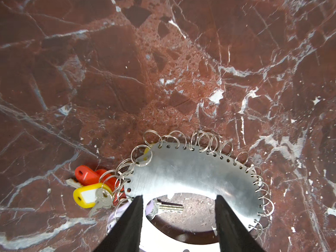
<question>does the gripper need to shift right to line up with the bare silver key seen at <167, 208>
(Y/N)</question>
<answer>N</answer>
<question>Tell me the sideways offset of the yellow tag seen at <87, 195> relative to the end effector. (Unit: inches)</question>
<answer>Left by 3.6 inches</answer>
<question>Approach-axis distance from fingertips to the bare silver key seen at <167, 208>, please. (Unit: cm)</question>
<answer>4.8 centimeters</answer>
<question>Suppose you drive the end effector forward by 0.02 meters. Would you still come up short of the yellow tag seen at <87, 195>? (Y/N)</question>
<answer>Y</answer>
